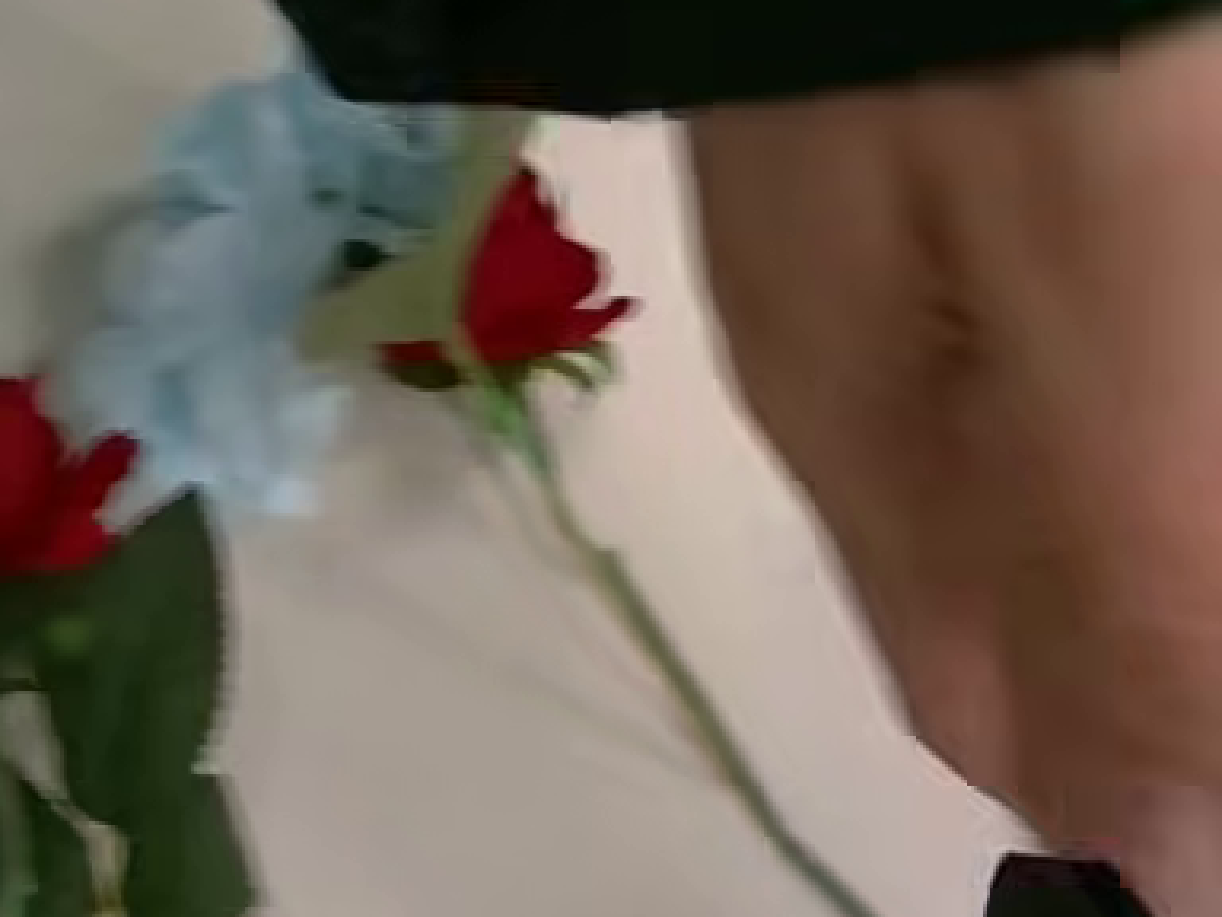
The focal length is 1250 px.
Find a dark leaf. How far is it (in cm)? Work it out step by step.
Location: (189, 867)
Endpoints: (124, 884), (243, 848)
Apparent size = √((243 − 124)² + (884 − 848)²) = 124 px
Physical size ≈ 2.6 cm
Depth = focal length × physical size ÷ apparent size = 1250 × 2.6 ÷ 124 = 26.2 cm
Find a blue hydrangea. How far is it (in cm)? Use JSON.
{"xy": [195, 323], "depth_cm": 29.2}
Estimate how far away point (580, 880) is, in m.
0.367
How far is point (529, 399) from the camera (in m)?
0.453
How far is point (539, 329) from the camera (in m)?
0.401
